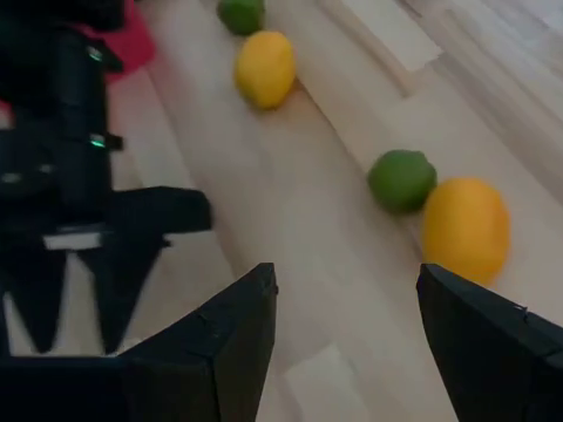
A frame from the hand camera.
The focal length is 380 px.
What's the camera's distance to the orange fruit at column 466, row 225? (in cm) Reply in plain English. The orange fruit at column 466, row 225 lies at roughly 23.0 cm from the camera.
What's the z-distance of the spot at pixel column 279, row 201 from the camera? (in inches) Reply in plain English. From the lens, the spot at pixel column 279, row 201 is about 13.1 in away.
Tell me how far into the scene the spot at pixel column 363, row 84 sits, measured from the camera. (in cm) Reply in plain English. The spot at pixel column 363, row 84 is at a depth of 36.3 cm.
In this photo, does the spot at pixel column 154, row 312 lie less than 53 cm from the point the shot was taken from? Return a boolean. true
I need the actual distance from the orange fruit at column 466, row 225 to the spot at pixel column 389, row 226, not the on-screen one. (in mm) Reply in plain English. The vector from the orange fruit at column 466, row 225 to the spot at pixel column 389, row 226 has a length of 73 mm.
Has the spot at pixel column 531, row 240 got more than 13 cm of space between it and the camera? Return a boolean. true
